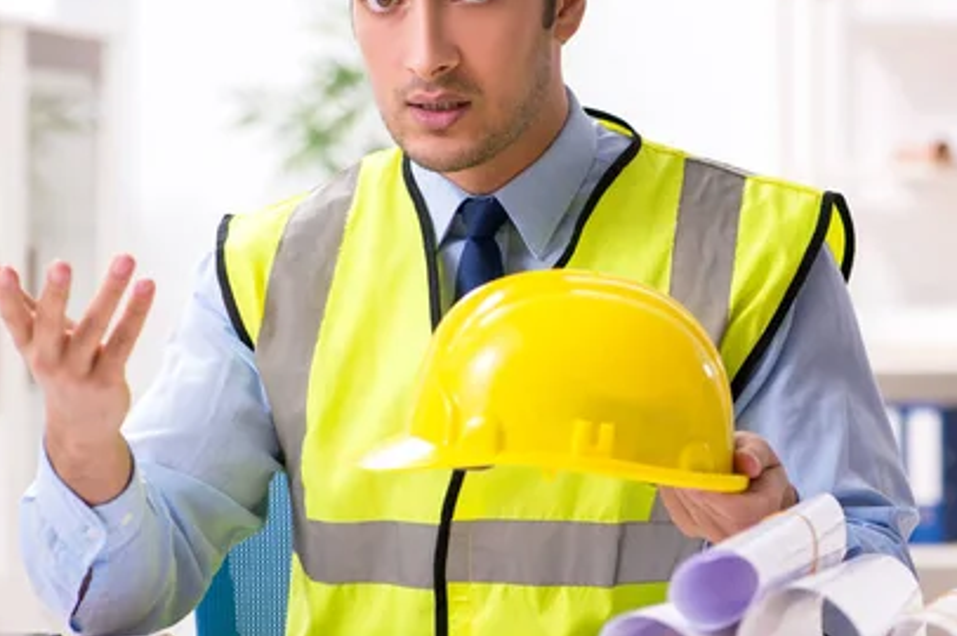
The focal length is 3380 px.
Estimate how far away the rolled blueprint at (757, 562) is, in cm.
243.7
